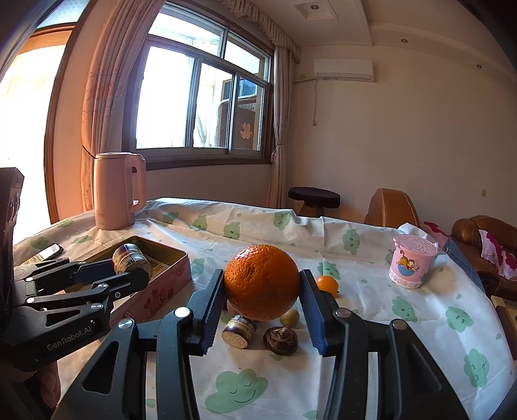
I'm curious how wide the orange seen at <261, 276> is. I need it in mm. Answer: That'd be about 41mm.
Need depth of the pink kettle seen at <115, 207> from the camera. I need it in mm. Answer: About 449mm from the camera.
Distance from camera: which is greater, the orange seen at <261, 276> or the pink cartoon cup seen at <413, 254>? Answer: The pink cartoon cup, by depth.
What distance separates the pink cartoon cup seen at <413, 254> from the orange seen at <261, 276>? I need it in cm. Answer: roughly 33.5cm
